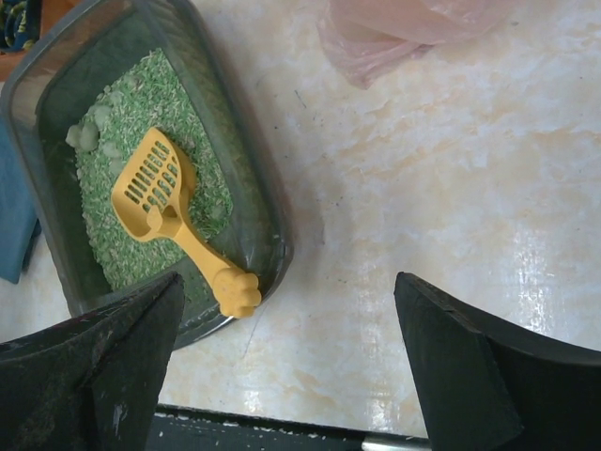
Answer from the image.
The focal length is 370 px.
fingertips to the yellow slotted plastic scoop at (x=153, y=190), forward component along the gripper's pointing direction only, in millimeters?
217
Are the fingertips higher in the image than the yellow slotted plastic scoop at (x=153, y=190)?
no
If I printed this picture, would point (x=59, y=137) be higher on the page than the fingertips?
yes
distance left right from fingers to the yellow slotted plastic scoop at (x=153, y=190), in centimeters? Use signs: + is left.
+16.0
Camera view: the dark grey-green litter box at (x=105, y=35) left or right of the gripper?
left
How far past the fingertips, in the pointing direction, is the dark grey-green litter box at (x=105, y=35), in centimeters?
34.2
